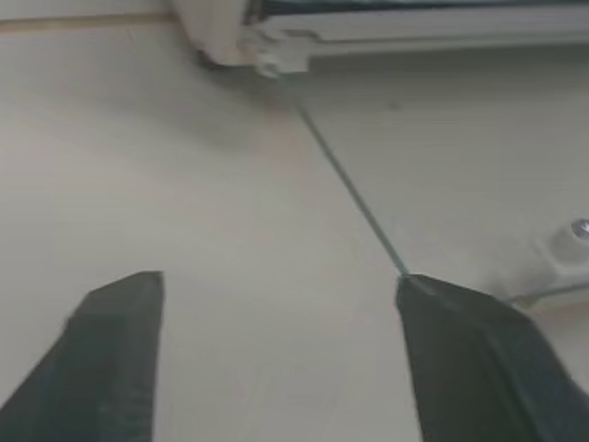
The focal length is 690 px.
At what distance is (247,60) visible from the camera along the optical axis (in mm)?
265

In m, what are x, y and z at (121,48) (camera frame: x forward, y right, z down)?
(0.279, -0.071, -0.071)

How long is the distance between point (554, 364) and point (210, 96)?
0.21 m

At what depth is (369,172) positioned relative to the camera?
0.847 feet

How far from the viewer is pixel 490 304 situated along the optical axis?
8.5 cm

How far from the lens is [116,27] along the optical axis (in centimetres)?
28.8

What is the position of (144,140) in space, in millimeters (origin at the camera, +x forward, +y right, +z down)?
(247, -54, -29)

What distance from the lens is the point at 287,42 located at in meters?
0.26

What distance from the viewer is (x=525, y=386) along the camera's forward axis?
6.8cm

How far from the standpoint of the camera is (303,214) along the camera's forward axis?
23.9 cm

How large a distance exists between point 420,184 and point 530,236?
4.2cm

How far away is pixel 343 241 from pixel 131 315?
0.521 feet

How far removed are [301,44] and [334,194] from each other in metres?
0.06

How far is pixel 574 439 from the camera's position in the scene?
0.06 m

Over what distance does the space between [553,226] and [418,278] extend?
169 millimetres

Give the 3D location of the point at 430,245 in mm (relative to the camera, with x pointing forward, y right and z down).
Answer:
(239, 46, 8)

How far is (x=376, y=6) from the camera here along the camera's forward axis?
0.28 metres

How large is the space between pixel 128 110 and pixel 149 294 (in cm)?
17.9
